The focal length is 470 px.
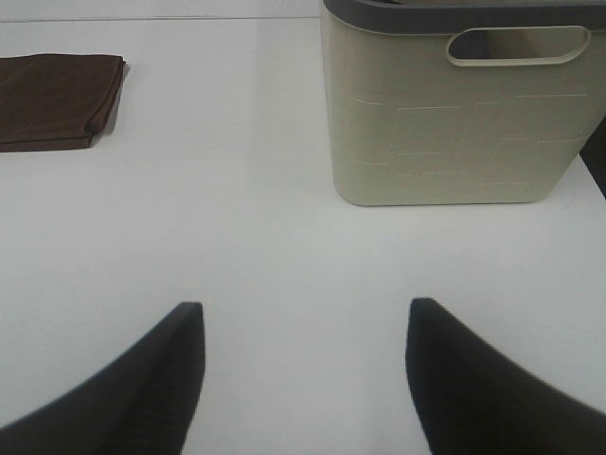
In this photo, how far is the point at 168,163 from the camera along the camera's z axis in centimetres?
49.3

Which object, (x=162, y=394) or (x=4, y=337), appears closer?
(x=162, y=394)

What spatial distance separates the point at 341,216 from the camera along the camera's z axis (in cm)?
44.7

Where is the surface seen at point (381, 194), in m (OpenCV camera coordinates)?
(0.072, -0.015, 0.437)

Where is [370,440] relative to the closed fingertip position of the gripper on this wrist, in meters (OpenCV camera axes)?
(0.046, 0.125, 0.205)

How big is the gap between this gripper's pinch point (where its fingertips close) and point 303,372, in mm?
251

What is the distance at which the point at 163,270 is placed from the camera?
0.411 m

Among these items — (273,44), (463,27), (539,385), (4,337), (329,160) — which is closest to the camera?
(539,385)

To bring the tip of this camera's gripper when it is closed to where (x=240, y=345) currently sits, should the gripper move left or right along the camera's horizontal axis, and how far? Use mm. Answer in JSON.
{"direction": "left", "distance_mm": 48}

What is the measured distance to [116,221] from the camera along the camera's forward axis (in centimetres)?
44.5

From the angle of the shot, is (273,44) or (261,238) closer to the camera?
(261,238)

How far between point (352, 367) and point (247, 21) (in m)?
0.502

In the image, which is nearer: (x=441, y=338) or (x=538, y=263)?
(x=441, y=338)

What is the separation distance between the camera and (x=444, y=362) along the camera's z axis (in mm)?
96

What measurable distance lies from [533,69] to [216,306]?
0.296m

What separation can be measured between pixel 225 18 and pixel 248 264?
40.7cm

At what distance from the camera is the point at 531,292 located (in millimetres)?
396

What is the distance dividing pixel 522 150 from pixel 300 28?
0.375m

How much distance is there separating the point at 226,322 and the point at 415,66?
0.786ft

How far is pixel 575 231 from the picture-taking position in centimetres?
43.6

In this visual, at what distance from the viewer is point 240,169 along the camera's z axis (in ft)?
1.600

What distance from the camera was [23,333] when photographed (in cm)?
37.6

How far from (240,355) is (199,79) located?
0.358 meters

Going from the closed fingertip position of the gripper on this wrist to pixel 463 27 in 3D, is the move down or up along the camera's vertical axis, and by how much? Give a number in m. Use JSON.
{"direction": "up", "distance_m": 0.146}

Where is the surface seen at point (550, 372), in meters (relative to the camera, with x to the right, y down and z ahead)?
(0.183, 0.119, 0.355)

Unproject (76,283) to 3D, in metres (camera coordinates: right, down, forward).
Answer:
(-0.192, 0.061, 0.403)

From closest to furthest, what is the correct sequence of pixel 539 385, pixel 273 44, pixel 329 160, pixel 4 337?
1. pixel 539 385
2. pixel 4 337
3. pixel 329 160
4. pixel 273 44
